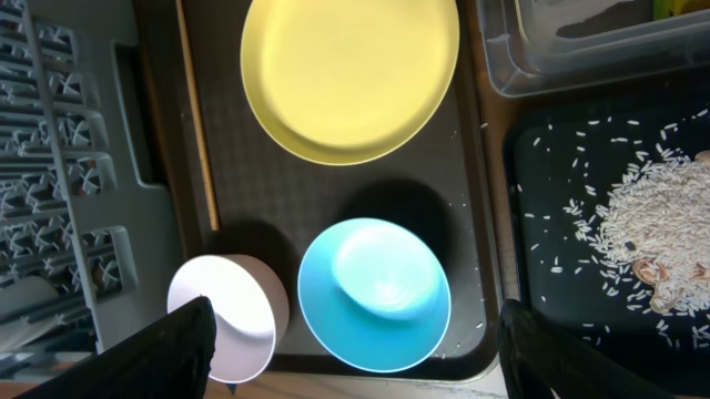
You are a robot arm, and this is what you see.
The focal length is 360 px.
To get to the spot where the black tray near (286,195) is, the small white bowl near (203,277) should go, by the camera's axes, 81 mm to the right, 79 mm up and 6 mm back.
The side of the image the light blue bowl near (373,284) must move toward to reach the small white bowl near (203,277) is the left.
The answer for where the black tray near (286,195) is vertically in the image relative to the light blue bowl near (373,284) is up.
